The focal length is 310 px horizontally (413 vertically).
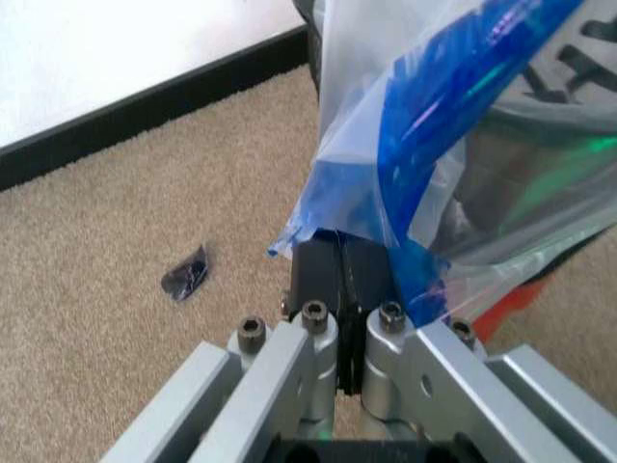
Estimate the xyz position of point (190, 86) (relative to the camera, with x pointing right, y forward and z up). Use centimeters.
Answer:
(-17.9, 47.8, 17.0)

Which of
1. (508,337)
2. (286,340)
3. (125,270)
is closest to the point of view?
(286,340)

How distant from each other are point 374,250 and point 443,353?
0.05 metres

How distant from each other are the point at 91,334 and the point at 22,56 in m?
0.27

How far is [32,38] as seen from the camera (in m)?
0.38

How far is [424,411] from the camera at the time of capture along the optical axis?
0.08 m

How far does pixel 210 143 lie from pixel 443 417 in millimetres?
461

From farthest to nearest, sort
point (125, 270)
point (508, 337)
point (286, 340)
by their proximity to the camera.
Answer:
point (125, 270) → point (508, 337) → point (286, 340)

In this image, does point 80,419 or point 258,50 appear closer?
point 80,419

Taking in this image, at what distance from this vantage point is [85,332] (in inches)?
14.48

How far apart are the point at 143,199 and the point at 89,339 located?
0.503ft

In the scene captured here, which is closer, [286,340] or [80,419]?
[286,340]

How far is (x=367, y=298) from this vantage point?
100 mm

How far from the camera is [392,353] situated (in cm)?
8.7

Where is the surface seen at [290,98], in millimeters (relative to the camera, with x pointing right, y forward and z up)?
(-27, 499, 162)

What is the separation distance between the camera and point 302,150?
1.492ft

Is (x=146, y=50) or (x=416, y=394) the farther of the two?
(x=146, y=50)

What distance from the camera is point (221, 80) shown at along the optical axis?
48.9cm

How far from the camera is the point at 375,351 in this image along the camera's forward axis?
90 millimetres

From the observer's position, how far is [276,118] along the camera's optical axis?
1.589 feet

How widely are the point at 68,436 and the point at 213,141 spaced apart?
0.32 m

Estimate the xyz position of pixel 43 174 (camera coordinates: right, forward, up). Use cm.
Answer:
(-40.6, 47.7, 7.0)

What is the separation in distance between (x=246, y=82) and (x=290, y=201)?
190mm
